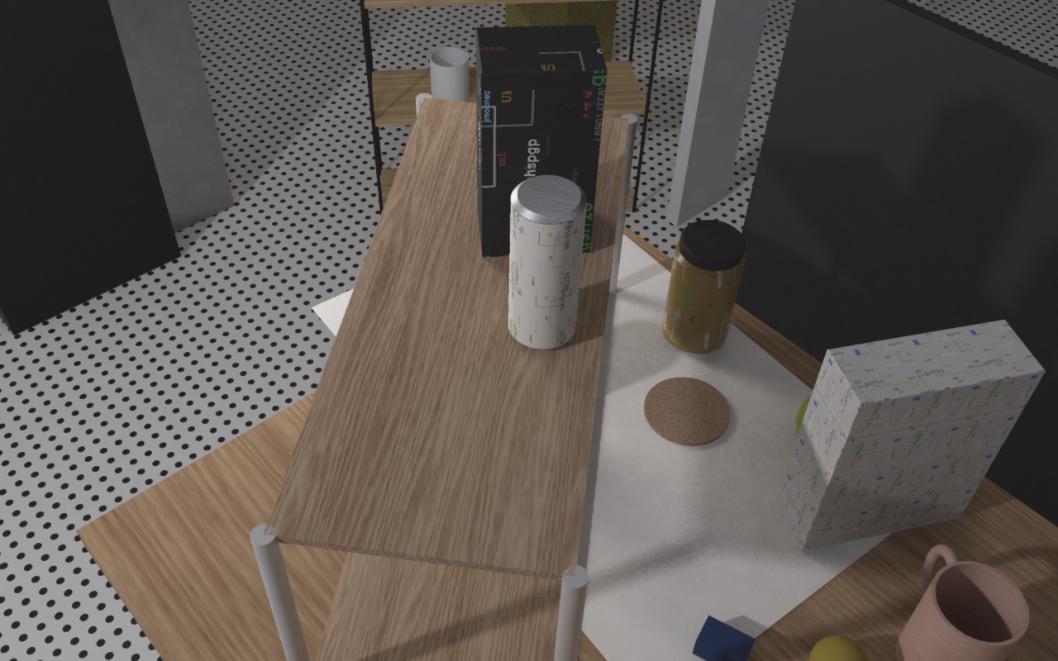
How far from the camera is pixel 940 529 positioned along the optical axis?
0.974 m

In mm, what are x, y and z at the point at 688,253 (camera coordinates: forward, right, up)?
(1032, 160, 78)

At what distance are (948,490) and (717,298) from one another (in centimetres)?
28.5

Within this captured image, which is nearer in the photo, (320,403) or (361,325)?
(320,403)

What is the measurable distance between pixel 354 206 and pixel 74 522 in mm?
1073

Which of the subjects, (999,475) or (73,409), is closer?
(999,475)

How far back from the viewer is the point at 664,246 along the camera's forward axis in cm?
262.5

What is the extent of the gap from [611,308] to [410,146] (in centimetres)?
31.8

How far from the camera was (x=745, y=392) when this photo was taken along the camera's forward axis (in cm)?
108.5

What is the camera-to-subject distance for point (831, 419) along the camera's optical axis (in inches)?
33.55

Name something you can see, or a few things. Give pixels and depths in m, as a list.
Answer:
- can (545, 260): 0.726 m
- coaster (687, 411): 1.059 m

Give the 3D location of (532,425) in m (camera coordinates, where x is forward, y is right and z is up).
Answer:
(0.745, 0.003, -0.069)

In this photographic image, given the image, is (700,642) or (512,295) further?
(700,642)

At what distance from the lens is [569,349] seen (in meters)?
0.799

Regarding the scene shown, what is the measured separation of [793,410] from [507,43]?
1.683 feet

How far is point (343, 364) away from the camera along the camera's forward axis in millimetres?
781

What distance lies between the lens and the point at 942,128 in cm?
123.8

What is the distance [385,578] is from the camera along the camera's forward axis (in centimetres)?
91.1
